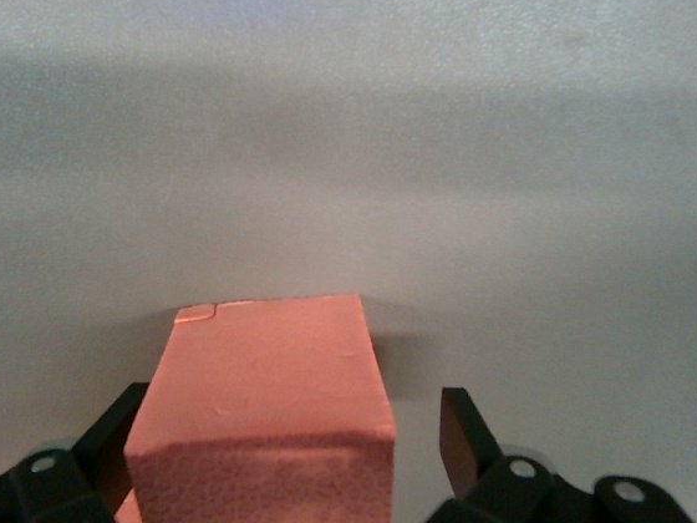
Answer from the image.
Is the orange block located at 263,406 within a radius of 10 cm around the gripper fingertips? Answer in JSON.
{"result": true}

